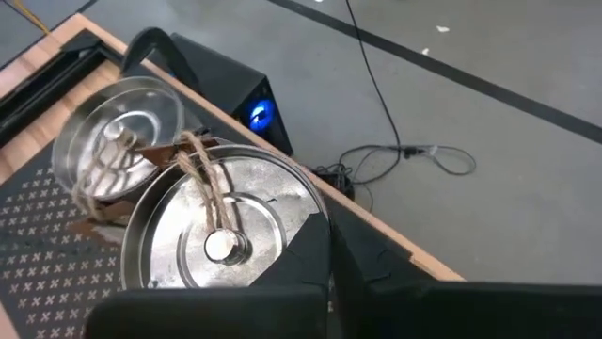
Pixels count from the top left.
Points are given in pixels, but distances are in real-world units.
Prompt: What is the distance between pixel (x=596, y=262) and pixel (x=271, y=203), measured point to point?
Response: 1.320 m.

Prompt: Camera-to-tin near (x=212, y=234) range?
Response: 0.115 m.

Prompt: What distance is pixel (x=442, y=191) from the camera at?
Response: 1.159 m.

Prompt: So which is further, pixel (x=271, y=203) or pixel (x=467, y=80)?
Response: Pixel (x=467, y=80).

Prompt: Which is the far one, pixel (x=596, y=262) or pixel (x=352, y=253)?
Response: Pixel (x=596, y=262).

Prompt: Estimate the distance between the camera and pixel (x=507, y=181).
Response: 1.129 m.

